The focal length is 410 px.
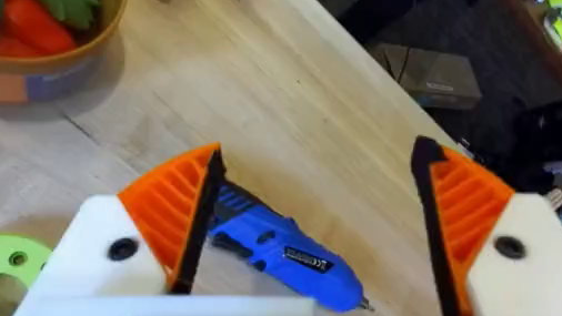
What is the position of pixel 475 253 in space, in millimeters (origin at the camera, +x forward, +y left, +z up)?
(112, -55, -27)

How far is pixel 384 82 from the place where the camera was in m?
0.544

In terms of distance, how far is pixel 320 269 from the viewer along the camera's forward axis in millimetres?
356

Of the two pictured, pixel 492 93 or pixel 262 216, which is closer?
pixel 262 216

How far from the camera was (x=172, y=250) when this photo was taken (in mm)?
124

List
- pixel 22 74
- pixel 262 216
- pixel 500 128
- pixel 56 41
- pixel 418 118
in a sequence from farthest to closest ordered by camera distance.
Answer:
pixel 500 128, pixel 418 118, pixel 262 216, pixel 56 41, pixel 22 74

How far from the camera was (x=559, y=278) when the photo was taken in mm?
101

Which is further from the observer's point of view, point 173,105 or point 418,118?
point 418,118

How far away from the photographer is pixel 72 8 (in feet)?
1.010

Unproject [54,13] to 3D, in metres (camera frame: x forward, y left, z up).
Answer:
(0.303, 0.163, 0.105)

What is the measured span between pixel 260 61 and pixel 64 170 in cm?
22.3

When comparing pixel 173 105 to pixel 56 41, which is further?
pixel 173 105

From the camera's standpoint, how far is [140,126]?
0.363 m

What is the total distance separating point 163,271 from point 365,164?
0.390m

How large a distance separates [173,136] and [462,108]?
1.965m

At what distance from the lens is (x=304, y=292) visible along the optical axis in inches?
14.12

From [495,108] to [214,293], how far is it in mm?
2305

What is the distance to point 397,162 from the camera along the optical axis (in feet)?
1.662

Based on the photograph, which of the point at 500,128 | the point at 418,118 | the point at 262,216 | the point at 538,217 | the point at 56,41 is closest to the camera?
the point at 538,217

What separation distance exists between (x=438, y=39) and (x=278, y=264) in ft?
7.015

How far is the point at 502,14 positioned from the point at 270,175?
2871mm

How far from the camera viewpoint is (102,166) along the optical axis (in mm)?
338

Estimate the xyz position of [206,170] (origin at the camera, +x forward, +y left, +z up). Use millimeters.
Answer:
(161, 29, -5)
